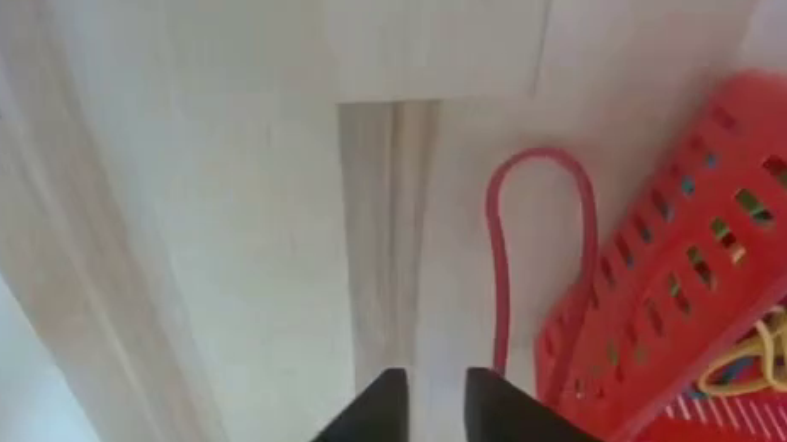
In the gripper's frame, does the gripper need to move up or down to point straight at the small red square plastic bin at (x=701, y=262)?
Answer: Up.
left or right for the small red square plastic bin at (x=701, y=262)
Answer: Right.
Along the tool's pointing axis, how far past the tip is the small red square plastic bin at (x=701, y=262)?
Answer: Around 1.4 centimeters.
